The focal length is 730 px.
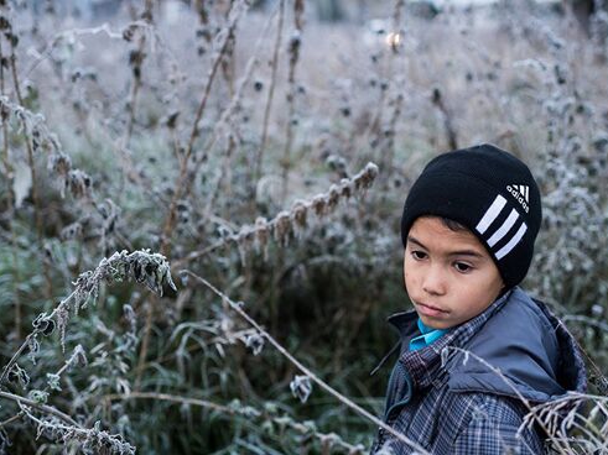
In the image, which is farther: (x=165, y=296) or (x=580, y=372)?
(x=165, y=296)

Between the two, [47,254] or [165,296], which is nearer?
[47,254]

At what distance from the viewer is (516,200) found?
1.82 metres

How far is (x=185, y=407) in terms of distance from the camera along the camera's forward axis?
272cm

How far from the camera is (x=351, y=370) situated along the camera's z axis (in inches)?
141

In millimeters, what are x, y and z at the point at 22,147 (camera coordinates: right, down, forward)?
(-1713, -488, 4532)

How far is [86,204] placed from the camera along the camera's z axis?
8.41 feet

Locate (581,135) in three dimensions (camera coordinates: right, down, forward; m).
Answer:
(1.63, -0.54, 4.23)

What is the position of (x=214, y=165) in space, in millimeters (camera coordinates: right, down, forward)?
(-555, -390, 4579)

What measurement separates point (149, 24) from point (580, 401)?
2.02 m

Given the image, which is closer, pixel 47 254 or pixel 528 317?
pixel 528 317

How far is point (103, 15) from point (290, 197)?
11452 millimetres

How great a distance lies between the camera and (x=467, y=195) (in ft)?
5.76

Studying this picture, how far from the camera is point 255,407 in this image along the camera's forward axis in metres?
3.26

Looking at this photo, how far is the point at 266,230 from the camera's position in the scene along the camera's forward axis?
2.47 meters

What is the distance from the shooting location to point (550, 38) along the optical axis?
3.35 metres

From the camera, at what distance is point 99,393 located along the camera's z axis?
8.69ft

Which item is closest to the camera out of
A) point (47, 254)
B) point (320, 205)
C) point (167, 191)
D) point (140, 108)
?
point (320, 205)

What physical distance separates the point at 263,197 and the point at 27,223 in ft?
5.31

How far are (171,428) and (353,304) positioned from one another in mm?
1114

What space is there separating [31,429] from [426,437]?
1713 millimetres

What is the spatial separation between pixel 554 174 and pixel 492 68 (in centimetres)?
123

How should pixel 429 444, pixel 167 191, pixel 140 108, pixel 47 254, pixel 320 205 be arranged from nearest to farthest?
1. pixel 429 444
2. pixel 320 205
3. pixel 47 254
4. pixel 167 191
5. pixel 140 108
